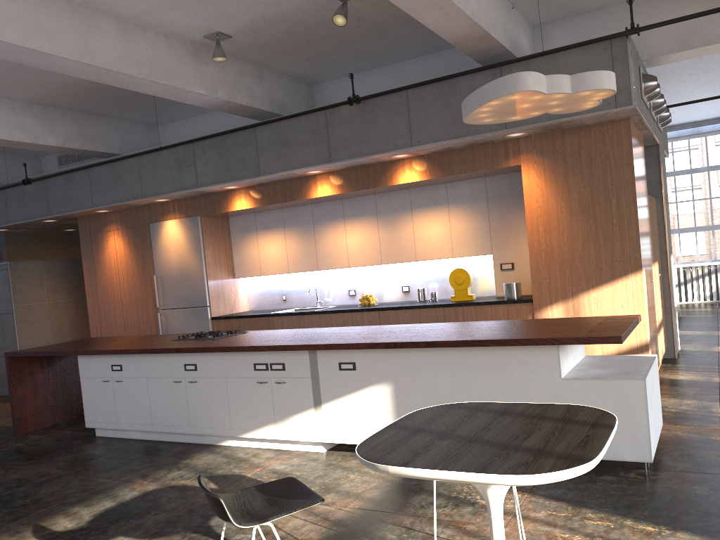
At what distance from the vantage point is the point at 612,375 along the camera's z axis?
422cm

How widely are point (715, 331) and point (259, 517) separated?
9298mm

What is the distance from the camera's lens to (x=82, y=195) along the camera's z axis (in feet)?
29.1

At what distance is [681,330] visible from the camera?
10163 mm

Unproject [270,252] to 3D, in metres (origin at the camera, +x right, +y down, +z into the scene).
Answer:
(-1.62, -0.44, 8.69)

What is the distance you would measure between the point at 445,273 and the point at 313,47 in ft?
9.99

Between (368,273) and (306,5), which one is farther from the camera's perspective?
(368,273)

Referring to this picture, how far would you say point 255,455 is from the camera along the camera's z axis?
542 centimetres

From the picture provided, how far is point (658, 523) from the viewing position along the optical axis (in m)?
3.42

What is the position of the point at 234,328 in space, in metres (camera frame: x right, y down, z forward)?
(-2.05, 0.60, 8.39)

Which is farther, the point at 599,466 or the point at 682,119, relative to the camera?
the point at 682,119

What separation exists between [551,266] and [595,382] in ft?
7.66

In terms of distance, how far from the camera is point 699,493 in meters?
3.75

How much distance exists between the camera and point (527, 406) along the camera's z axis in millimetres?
2486

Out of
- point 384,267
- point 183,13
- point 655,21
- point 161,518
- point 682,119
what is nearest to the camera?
point 161,518

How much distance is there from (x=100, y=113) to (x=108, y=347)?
3774mm

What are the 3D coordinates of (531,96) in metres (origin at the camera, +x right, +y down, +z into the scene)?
(1.04, -1.34, 4.47)

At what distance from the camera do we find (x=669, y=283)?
7.89m

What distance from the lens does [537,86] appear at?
4.32m

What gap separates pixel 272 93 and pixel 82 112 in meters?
2.92

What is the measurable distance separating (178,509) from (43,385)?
408 centimetres

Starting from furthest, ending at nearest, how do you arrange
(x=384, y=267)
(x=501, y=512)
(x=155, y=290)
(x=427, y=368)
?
(x=155, y=290)
(x=384, y=267)
(x=427, y=368)
(x=501, y=512)

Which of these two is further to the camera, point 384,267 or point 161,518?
point 384,267
